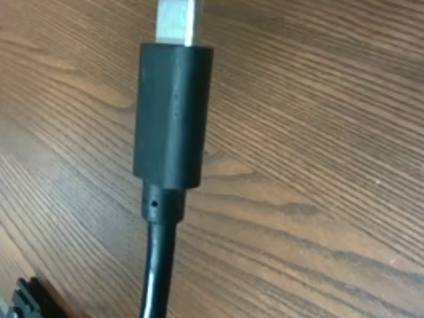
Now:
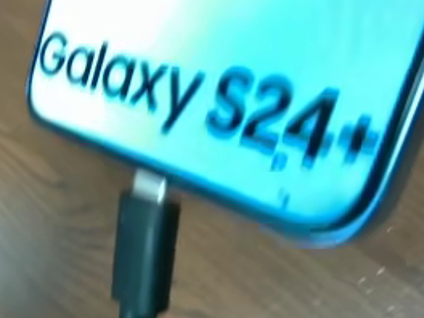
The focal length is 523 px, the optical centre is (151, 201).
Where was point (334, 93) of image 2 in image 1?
out of view
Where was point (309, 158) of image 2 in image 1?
out of view
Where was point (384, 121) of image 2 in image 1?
moved
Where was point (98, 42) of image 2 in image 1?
out of view
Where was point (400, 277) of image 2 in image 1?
out of view
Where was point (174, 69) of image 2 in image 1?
out of view
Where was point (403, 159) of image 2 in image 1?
moved
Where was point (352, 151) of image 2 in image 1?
out of view
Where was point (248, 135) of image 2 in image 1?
out of view
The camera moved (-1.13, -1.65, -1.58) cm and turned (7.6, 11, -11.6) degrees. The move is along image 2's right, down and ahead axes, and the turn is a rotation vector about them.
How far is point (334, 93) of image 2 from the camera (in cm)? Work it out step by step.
Same point in image 1: out of view, so can't triangulate
Depth ≈ 6.6 cm
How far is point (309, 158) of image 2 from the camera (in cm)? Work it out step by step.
Same point in image 1: out of view, so can't triangulate
Depth ≈ 6.8 cm
